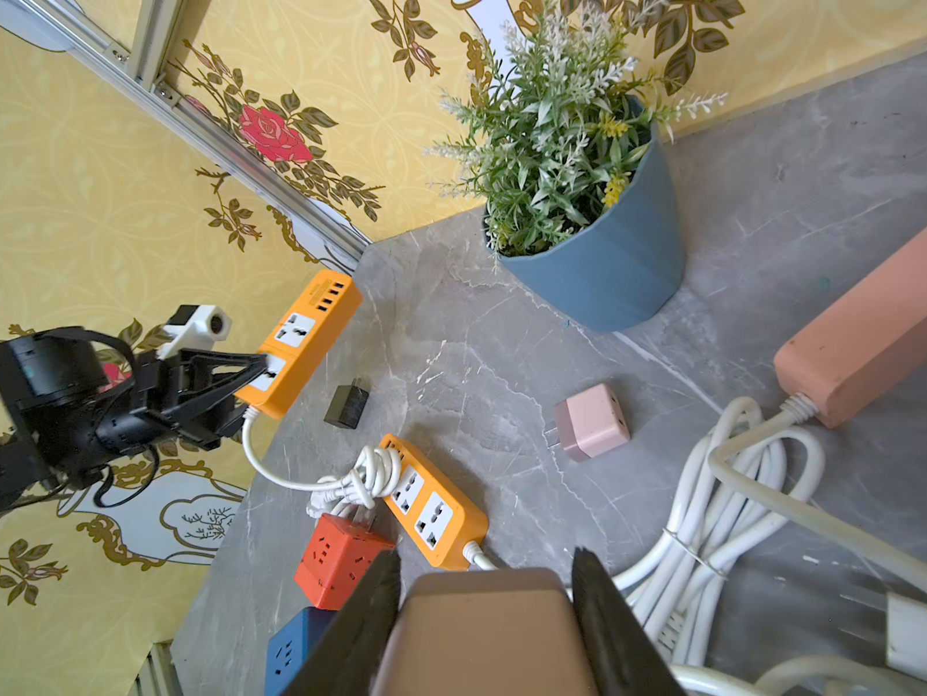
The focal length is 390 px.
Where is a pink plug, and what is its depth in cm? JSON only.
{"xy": [592, 426], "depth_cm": 28.1}
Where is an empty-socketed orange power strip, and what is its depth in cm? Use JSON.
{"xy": [295, 349], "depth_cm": 36.8}
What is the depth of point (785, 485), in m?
0.22
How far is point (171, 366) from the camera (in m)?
0.34
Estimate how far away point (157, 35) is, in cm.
49.7
